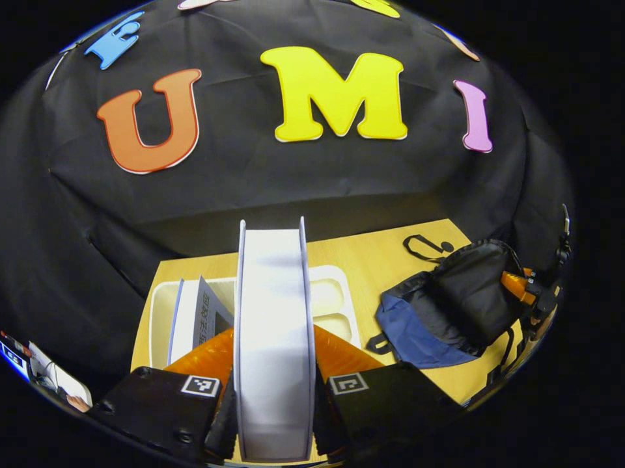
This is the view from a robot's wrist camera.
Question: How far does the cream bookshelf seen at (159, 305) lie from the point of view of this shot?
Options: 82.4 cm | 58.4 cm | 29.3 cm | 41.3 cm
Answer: 29.3 cm

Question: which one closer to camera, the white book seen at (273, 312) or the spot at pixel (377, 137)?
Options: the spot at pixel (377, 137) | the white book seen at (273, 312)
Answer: the white book seen at (273, 312)

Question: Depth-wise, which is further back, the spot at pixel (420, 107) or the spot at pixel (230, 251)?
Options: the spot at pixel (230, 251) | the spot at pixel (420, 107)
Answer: the spot at pixel (230, 251)

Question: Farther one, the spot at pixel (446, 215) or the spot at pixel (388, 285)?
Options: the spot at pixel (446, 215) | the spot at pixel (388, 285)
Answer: the spot at pixel (446, 215)

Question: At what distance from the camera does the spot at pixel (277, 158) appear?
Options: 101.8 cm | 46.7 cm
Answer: 46.7 cm

